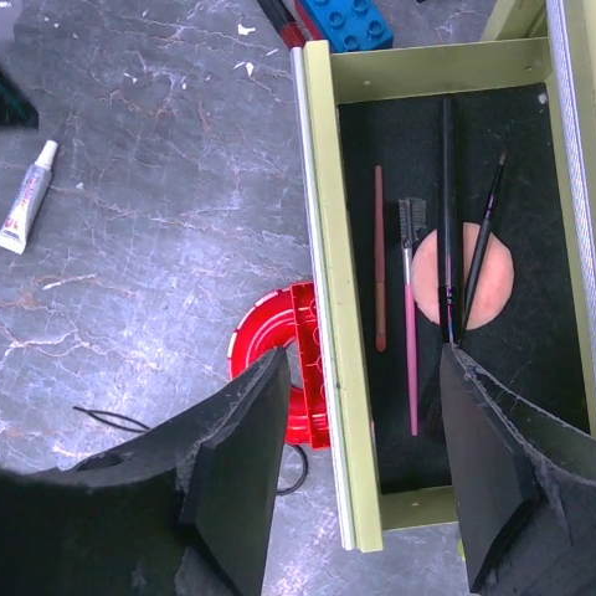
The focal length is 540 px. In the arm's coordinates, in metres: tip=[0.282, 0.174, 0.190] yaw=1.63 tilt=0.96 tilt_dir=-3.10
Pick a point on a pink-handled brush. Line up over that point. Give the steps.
Pink-handled brush: pixel (411, 360)
Where the gripper would land: (361, 352)
Offset right in the picture ≈ 0.029 m
Offset up in the picture ≈ -0.006 m
Picture right, in the arm's axes = (cos(yaw), sin(yaw)) = (cos(1.63), sin(1.63)) = (-0.059, 0.998)
Picture up, in the arm's axes = (-sin(yaw), cos(yaw)) = (-0.998, -0.059)
Move = offset right × picture right + offset up × picture up = 0.029 × (-0.059, 0.998) + (-0.006) × (-0.998, -0.059) = (0.004, 0.029) m
Goal = tip + move = (0.282, 0.174) + (0.004, 0.029) = (0.286, 0.203) m
Distance to move = √(0.004² + 0.029²) = 0.029 m
Already lined up (within 0.02 m)? 0.029 ≥ 0.02, so no
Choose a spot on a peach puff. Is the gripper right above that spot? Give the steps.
Peach puff: pixel (496, 283)
Where the gripper would land: (361, 352)
Offset right in the picture ≈ 0.074 m
Offset up in the picture ≈ 0.038 m
Picture right, in the arm's axes = (cos(yaw), sin(yaw)) = (cos(1.63), sin(1.63)) = (-0.059, 0.998)
Picture up, in the arm's axes = (-sin(yaw), cos(yaw)) = (-0.998, -0.059)
Move = offset right × picture right + offset up × picture up = 0.074 × (-0.059, 0.998) + 0.038 × (-0.998, -0.059) = (-0.042, 0.072) m
Goal = tip + move = (0.282, 0.174) + (-0.042, 0.072) = (0.240, 0.246) m
Distance to move = √((-0.042)² + 0.072²) = 0.083 m
Lined up (within 0.02 m)? 0.083 ≥ 0.02, so no
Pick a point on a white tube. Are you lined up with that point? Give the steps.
White tube: pixel (26, 198)
Where the gripper would land: (361, 352)
Offset right in the picture ≈ -0.202 m
Offset up in the picture ≈ 0.091 m
Picture right, in the arm's axes = (cos(yaw), sin(yaw)) = (cos(1.63), sin(1.63)) = (-0.059, 0.998)
Picture up, in the arm's axes = (-sin(yaw), cos(yaw)) = (-0.998, -0.059)
Move = offset right × picture right + offset up × picture up = -0.202 × (-0.059, 0.998) + 0.091 × (-0.998, -0.059) = (-0.079, -0.207) m
Goal = tip + move = (0.282, 0.174) + (-0.079, -0.207) = (0.203, -0.033) m
Distance to move = √((-0.079)² + (-0.207)²) = 0.222 m
Lined up (within 0.02 m)? 0.222 ≥ 0.02, so no
